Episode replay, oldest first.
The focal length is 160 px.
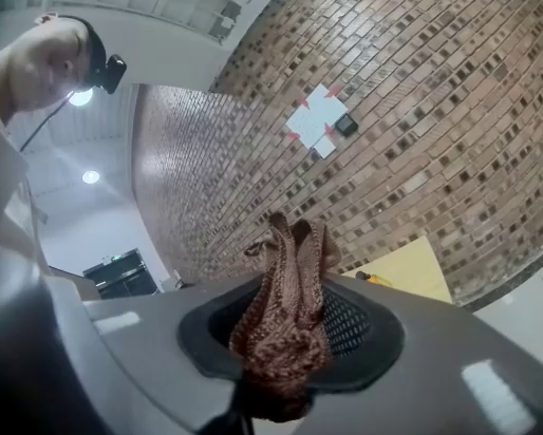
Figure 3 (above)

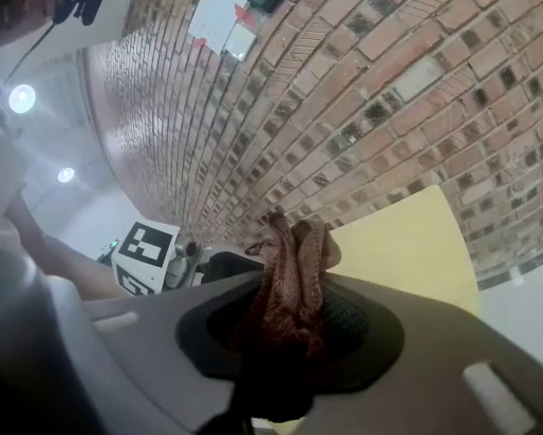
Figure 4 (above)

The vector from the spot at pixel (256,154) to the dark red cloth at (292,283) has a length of five hundred sixty millimetres.
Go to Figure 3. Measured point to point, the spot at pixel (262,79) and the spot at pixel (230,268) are one thousand eight hundred seventy-three millimetres apart.
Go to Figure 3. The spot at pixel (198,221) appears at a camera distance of one thousand nine hundred eighty-eight millimetres.
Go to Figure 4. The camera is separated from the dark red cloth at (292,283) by eighty-eight millimetres.
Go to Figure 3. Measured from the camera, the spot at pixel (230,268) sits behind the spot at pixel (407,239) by one thousand two hundred nine millimetres.
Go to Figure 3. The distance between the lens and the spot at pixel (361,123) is six hundred one millimetres.
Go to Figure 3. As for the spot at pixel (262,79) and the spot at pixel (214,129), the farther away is the spot at pixel (214,129).
